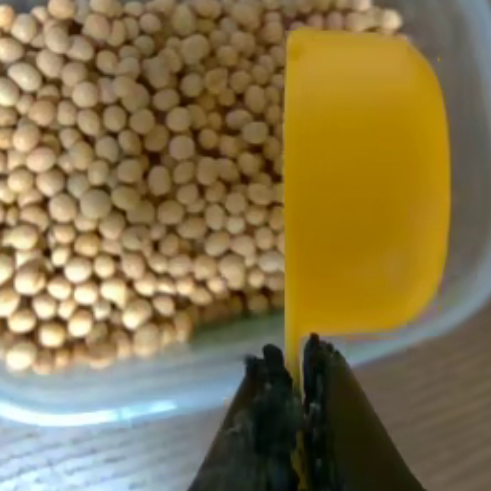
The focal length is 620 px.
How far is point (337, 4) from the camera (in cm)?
18.7
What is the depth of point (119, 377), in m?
0.151
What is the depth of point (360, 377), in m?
0.236
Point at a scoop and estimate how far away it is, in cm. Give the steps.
Location: (367, 142)
Opposite edges: (366, 35), (366, 333)
Span in pixels = 333 − 35 = 298 px
Actual span ≈ 5.4 cm
Depth = focal length × actual span / span in pixels = 620 × 5.4 / 298 = 11.2 cm
